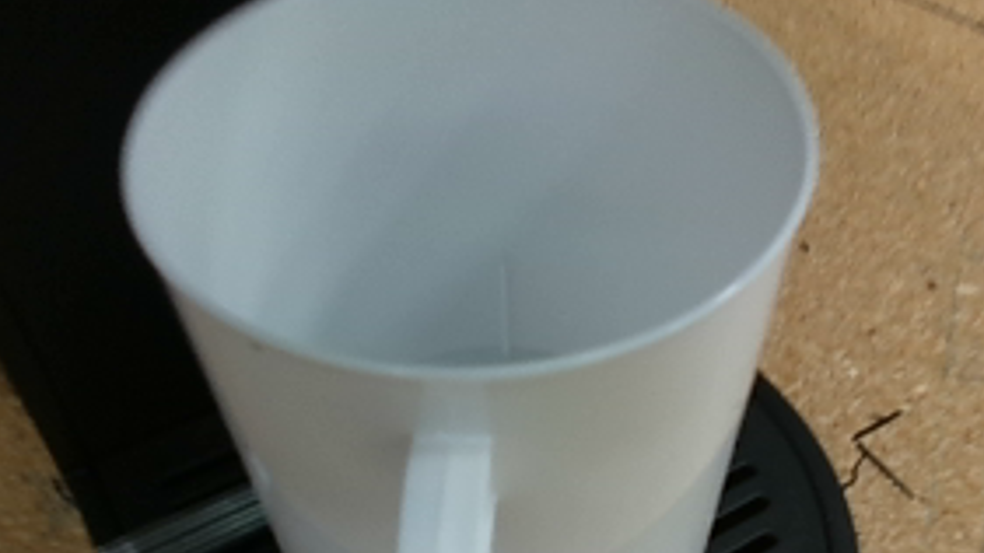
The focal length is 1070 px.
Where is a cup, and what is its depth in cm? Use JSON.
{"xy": [467, 218], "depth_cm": 16.8}
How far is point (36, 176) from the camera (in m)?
0.150
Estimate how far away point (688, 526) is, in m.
0.140
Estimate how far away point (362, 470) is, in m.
0.109
